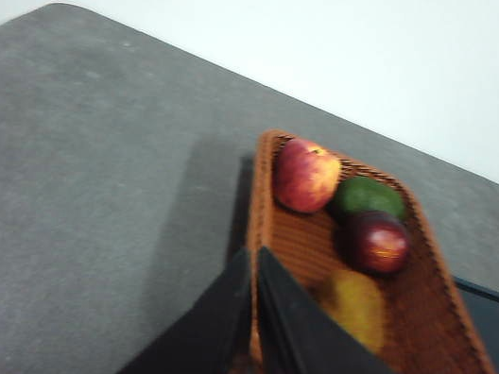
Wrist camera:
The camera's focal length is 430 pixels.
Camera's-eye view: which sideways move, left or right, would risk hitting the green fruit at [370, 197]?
right
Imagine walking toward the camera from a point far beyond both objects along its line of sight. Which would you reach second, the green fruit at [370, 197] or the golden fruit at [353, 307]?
the golden fruit
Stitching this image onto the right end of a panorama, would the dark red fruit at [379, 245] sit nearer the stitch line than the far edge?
no
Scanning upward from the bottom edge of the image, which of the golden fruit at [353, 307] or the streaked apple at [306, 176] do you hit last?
the streaked apple
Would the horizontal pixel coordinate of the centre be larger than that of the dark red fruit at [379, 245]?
no
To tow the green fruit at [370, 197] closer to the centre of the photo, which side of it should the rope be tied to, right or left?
left
